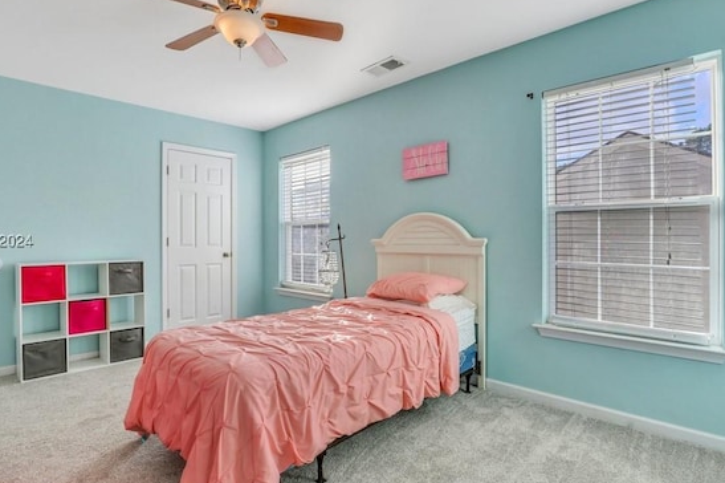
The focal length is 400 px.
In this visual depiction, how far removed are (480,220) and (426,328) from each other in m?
1.09

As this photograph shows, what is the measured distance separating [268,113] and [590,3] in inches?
126

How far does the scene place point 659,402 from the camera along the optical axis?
7.90 ft

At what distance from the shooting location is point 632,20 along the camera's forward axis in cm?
250

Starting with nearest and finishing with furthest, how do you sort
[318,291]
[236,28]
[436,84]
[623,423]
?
[236,28] < [623,423] < [436,84] < [318,291]

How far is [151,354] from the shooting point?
2160 mm

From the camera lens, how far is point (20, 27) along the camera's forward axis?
2626 mm

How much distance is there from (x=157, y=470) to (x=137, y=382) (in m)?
0.48

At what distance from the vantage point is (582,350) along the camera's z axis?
2.69 metres

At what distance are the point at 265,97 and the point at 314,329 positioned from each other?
2.63m

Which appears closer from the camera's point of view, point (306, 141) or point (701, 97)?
point (701, 97)

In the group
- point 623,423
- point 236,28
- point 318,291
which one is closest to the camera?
point 236,28

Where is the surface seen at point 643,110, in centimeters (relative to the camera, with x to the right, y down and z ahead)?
(171, -79, 249)

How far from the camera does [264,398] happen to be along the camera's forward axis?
1654 millimetres

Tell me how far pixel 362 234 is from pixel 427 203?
844 millimetres

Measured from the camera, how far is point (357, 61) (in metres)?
3.22

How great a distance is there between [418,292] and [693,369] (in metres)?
1.64

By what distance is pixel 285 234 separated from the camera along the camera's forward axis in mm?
5082

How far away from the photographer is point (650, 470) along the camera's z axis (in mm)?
2042

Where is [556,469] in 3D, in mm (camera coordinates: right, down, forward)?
(982, 1156, 2051)

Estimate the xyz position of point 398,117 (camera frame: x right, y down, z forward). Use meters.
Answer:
(0.33, -1.15, 3.76)

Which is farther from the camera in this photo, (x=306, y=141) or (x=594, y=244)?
(x=306, y=141)

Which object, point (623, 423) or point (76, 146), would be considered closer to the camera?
point (623, 423)
